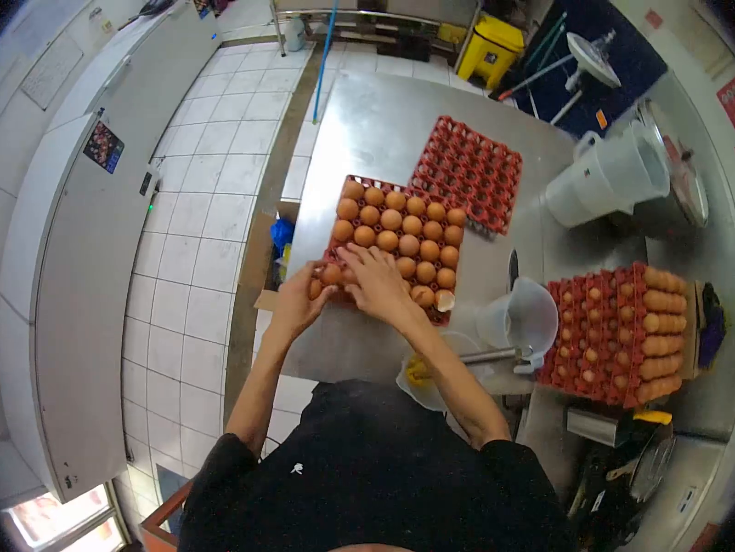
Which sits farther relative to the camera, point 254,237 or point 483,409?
point 254,237

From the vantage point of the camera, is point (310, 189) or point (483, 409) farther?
point (310, 189)

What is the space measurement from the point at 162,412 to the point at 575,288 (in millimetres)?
2106

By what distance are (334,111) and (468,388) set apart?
797mm

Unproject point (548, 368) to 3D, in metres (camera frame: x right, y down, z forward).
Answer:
(0.490, 0.250, 0.623)

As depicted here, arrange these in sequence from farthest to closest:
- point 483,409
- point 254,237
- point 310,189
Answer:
point 254,237 > point 310,189 > point 483,409

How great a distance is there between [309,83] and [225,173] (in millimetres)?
943

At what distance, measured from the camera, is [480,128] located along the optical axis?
1.706 meters

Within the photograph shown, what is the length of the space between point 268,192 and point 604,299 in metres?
1.594

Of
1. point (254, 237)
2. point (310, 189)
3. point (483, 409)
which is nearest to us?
point (483, 409)

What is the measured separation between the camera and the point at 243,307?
1.279 m

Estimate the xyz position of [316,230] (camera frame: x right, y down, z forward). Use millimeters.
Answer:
(-126, -110, 683)

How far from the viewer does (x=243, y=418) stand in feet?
1.182

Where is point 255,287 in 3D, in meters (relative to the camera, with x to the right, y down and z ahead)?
(-0.518, 0.052, 1.238)

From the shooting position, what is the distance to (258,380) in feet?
1.260

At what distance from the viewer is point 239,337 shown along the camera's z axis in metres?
1.285

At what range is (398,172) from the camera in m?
0.735

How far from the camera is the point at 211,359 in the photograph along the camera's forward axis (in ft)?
4.440

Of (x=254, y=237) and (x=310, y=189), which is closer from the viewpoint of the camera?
(x=310, y=189)

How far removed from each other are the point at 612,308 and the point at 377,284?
1.652 feet

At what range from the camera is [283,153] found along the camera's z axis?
1.559 metres

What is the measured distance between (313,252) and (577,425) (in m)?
0.882

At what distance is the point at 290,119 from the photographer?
1.609 m
